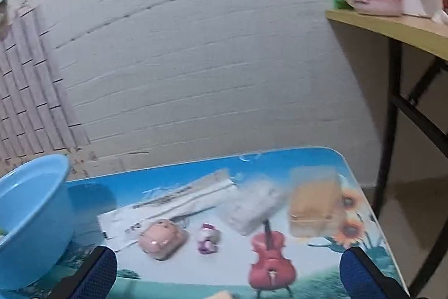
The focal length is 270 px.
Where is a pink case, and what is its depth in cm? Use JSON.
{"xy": [160, 238], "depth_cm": 27.7}
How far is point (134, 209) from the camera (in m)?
0.324
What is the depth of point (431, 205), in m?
0.892
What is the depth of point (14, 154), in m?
1.016
